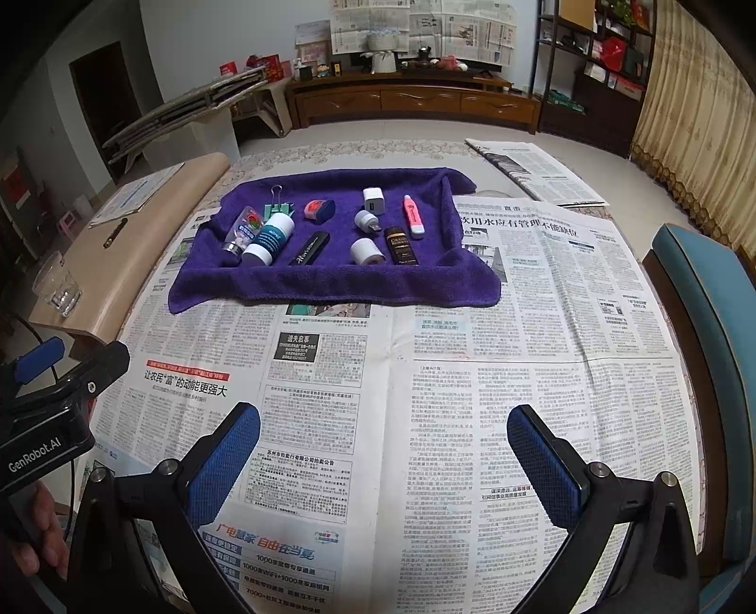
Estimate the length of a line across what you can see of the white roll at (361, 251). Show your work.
Physical size ≈ 3.2 cm
Opposite edges: (349, 253), (379, 250)
Size in pixels = √((379 - 349)² + (253 - 250)²) = 30 px
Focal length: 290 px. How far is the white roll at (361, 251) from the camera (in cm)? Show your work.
Distance from the camera = focal length × physical size / size in pixels = 290 × 3.2 / 30 = 30.9 cm
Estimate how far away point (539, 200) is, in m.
0.384
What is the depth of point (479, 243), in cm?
33.7
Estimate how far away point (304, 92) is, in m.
1.539
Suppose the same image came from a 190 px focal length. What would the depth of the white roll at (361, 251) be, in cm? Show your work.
Distance from the camera = focal length × physical size / size in pixels = 190 × 3.2 / 30 = 20.3 cm
